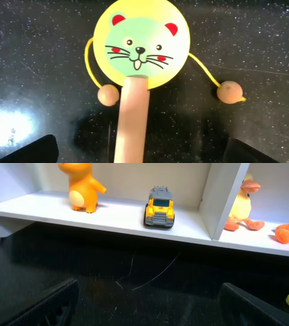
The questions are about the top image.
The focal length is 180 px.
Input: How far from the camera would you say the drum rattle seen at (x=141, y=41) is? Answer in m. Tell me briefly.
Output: Depth: 0.080 metres.
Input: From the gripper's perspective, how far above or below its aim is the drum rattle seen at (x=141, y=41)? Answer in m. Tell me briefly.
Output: About 0.054 metres up.
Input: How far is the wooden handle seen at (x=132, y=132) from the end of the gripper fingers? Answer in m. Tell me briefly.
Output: About 0.020 metres straight-line.
